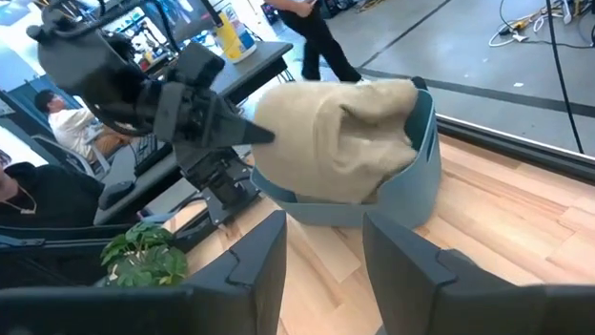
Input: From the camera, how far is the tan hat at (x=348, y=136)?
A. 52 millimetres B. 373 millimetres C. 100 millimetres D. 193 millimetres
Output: B.
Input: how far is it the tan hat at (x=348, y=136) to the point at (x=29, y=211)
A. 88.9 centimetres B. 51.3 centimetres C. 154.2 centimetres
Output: A.
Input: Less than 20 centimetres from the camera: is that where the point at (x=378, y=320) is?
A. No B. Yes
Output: A.
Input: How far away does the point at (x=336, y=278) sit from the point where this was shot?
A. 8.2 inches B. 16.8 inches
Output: B.
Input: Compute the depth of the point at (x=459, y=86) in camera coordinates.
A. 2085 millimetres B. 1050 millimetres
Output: A.
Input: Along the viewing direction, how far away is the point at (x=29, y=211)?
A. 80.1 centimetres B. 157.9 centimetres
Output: A.
